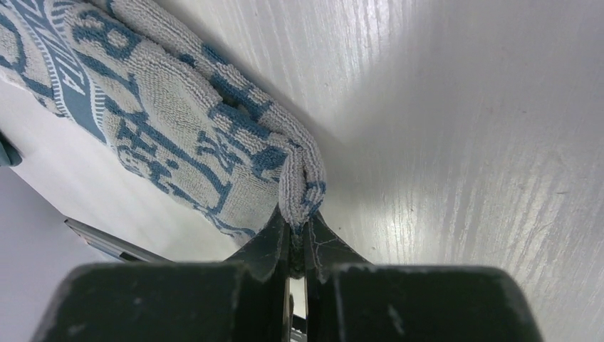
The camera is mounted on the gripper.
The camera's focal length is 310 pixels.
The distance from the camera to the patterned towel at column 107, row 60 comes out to 124 mm.
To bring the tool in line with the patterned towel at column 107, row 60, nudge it left.
